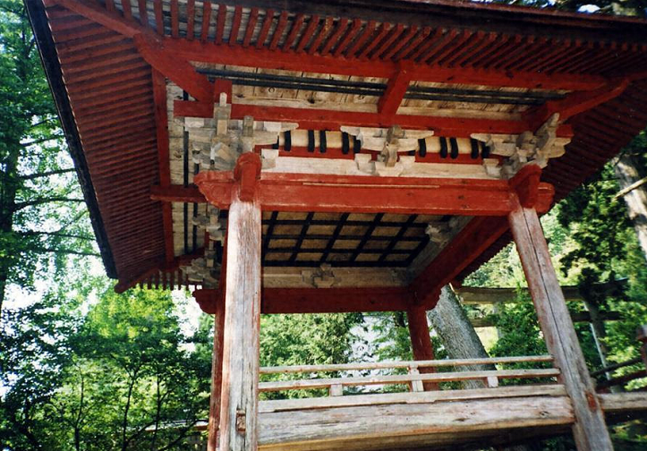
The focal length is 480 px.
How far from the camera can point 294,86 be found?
5734 millimetres

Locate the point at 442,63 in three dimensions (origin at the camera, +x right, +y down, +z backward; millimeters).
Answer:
(1398, -1898, -5609)

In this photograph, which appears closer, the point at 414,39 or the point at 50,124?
the point at 414,39

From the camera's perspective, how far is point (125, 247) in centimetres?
792

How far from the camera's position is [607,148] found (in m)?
7.26

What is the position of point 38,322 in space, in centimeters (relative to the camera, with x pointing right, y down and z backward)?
(-617, 210, -1035)

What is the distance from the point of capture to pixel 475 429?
4.95m

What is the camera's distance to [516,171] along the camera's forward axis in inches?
252

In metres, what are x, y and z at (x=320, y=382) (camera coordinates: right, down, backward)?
(-0.03, 1.60, -4.87)

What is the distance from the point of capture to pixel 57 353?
33.0 feet

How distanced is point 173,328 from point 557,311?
9157 mm

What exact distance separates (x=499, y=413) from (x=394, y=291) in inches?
182

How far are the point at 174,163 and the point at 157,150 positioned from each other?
381 mm

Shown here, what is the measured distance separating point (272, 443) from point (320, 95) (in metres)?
3.99

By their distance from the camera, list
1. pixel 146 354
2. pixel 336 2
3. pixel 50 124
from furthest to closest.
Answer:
pixel 50 124, pixel 146 354, pixel 336 2

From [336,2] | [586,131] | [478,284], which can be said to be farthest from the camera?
[478,284]

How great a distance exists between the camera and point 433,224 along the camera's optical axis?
8.27 m

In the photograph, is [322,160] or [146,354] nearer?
[322,160]

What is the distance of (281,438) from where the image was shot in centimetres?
439

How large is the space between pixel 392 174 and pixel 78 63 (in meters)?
3.71

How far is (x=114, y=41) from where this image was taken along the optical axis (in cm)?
478

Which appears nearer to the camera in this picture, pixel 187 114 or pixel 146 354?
pixel 187 114

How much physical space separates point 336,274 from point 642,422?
751 cm
